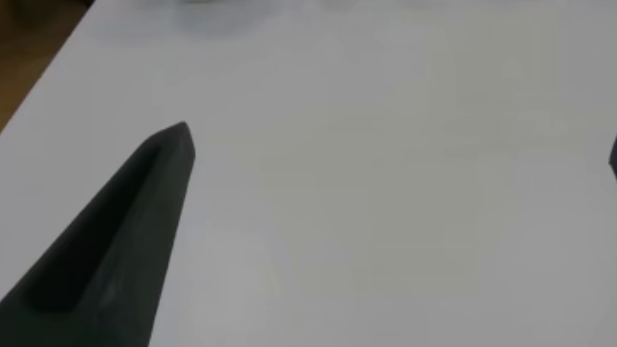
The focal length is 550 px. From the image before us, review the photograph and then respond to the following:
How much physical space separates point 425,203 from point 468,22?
0.653 feet

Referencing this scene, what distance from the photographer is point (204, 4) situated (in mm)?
491

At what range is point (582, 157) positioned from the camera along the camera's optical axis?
1.006 ft

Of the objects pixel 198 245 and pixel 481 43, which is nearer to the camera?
pixel 198 245

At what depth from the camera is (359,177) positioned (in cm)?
31.5

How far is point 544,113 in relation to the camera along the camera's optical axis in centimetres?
33.8

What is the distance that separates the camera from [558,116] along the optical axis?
1.096ft

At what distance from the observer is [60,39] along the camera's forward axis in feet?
6.583

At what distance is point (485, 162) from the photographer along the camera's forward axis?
0.312 m

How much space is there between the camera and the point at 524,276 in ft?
0.837

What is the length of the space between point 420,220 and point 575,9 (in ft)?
0.864

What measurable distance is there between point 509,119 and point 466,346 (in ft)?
0.526

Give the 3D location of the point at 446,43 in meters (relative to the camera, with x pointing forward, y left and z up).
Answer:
(0.409, -0.105, 0.099)

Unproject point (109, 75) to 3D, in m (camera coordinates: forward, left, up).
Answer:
(0.424, 0.147, 0.073)

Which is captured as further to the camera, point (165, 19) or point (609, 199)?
point (165, 19)

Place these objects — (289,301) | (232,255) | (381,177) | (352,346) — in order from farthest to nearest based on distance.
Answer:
(381,177) → (232,255) → (289,301) → (352,346)

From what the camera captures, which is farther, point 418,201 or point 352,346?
point 418,201

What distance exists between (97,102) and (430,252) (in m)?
0.260

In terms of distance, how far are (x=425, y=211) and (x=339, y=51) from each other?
17.1cm

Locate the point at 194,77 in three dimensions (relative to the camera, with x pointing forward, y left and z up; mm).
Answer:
(410, 82, 70)

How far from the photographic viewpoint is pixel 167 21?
0.476m

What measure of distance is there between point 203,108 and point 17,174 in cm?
11.9

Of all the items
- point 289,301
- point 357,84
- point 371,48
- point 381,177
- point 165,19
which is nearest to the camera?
point 289,301
